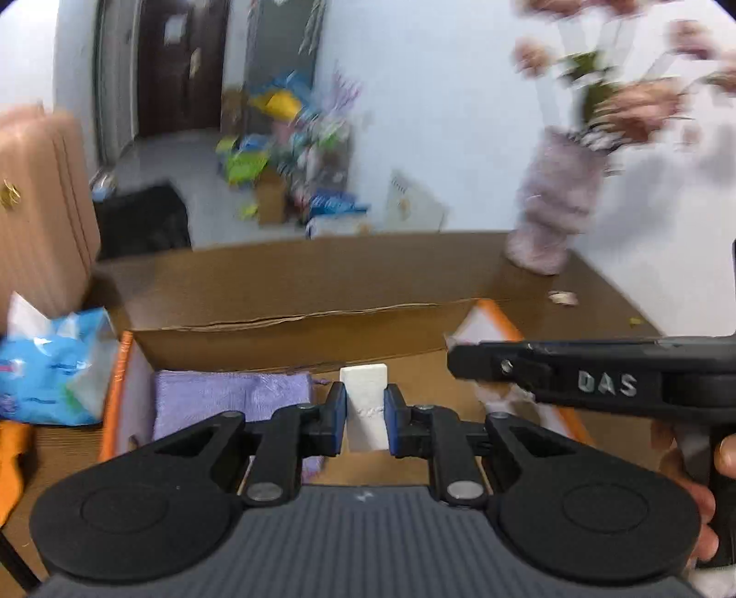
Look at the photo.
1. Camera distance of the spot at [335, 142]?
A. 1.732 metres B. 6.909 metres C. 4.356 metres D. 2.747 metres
A
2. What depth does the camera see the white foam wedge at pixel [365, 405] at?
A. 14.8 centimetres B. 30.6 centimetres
A
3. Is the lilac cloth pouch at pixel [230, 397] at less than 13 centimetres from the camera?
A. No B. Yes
A
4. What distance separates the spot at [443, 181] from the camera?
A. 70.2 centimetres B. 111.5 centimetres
B
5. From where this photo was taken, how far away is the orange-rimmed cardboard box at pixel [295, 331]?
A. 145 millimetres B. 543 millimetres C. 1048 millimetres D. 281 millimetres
D
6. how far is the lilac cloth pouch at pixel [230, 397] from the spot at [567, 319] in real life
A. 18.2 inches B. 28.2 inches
A
